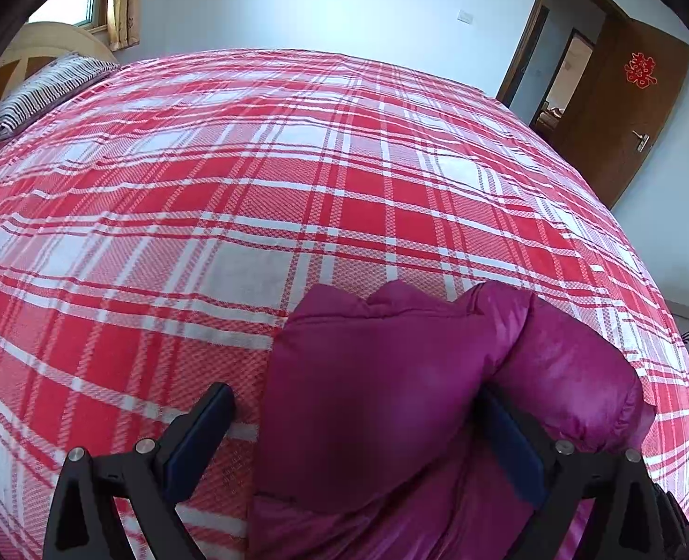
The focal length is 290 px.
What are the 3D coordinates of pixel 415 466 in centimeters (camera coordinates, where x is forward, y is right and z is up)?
(8.7, 2.6, -6.7)

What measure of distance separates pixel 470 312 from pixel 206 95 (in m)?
0.478

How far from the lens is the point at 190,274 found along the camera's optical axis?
144mm

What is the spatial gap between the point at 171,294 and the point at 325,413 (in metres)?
0.103

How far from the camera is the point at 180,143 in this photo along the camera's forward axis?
0.241m

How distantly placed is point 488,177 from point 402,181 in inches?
4.74

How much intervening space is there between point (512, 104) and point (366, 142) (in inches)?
154.80

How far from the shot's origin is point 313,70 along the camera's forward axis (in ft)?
1.711

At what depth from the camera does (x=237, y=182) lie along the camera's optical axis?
204 mm

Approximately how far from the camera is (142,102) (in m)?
0.337

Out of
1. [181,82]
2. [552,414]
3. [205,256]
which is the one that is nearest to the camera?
[552,414]

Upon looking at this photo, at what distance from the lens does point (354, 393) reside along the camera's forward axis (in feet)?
0.313

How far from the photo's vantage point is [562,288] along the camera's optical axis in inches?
7.64

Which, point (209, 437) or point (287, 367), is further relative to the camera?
point (287, 367)

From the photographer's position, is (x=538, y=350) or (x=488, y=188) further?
(x=488, y=188)

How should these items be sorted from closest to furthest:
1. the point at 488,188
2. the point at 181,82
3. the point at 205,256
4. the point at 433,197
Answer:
1. the point at 205,256
2. the point at 433,197
3. the point at 488,188
4. the point at 181,82

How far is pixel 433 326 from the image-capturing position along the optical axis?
0.111 metres

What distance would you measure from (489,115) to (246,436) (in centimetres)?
75.5

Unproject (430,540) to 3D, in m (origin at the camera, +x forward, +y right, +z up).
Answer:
(0.071, 0.032, -0.096)

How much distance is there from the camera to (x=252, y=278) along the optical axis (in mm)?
149

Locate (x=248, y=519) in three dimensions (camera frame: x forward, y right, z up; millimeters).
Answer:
(75, -37, -88)

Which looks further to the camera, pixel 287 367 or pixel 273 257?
pixel 273 257

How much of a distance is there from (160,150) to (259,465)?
297 mm
